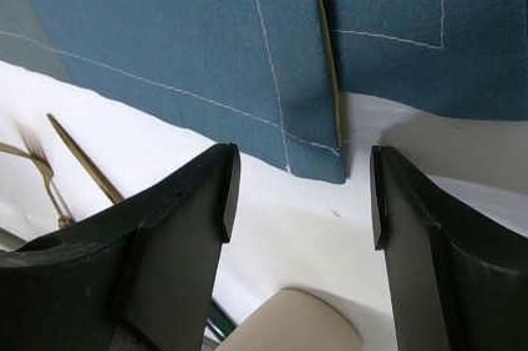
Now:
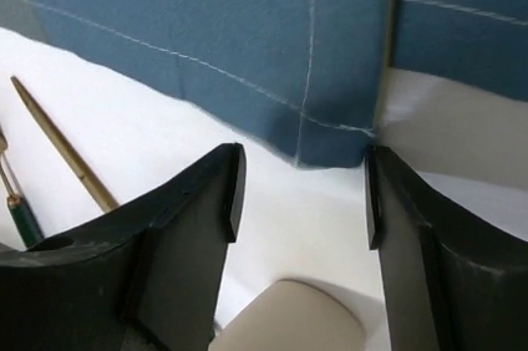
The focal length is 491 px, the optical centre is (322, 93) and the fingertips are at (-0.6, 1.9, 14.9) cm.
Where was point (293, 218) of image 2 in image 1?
[288, 231]
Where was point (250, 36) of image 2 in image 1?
[226, 70]
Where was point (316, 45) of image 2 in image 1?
[278, 74]
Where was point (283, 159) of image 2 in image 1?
[274, 173]
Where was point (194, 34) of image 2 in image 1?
[183, 70]
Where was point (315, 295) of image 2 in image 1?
[314, 302]
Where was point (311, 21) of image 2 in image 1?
[269, 54]
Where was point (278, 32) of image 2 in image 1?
[246, 65]
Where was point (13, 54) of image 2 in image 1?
[48, 94]
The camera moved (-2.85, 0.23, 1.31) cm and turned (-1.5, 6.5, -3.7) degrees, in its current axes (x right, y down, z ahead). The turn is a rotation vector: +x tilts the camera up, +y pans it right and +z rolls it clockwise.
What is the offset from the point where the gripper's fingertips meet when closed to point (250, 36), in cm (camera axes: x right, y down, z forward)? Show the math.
Same point in image 1: (226, 70)
Lens distortion: small
Without the rotation = (226, 70) rotated by (1.5, -6.5, 3.7) degrees = (169, 48)
Parallax in x = 169 - 250 = -81 px
Pixels from centre = 169 - 322 = -153 px
Depth = (focal length * move right - pixels from centre * move ahead) / parallax = (491 * (-2.85) - (-153) * 1.31) / (-81) = (-1399.35 - (-200.43)) / (-81) = -1198.92 / (-81) = 14.8 cm
Right of the camera = (x - centre x) * depth / focal length = (250 - 322) * 14.8 / 491 = -2.2 cm
Down from the camera = (y - centre y) * depth / focal length = (36 - 93) * 14.8 / 491 = -1.7 cm
Offset = (right, down, depth) - fingertips = (-2.2, -1.7, 14.8) - (-0.6, 1.9, 14.9) = (-1.6, -3.6, -0.1) cm
Would closing now pinch that exact spot? no
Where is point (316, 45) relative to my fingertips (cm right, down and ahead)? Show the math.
Same point in image 1: (278, 74)
Lens distortion: small
Without the rotation = (278, 74) rotated by (1.5, -6.5, 3.7) degrees = (223, 56)
Parallax in x = 223 - 316 = -93 px
Pixels from centre = 223 - 322 = -99 px
Depth = (focal length * move right - pixels from centre * move ahead) / parallax = (491 * (-2.85) - (-99) * 1.31) / (-93) = (-1399.35 - (-129.69)) / (-93) = -1269.66 / (-93) = 13.7 cm
Right of the camera = (x - centre x) * depth / focal length = (316 - 322) * 13.7 / 491 = -0.2 cm
Down from the camera = (y - centre y) * depth / focal length = (45 - 93) * 13.7 / 491 = -1.3 cm
Offset = (right, down, depth) - fingertips = (-0.2, -1.3, 13.7) - (-0.6, 1.9, 14.9) = (0.4, -3.2, -1.2) cm
Would closing now pinch that exact spot? no
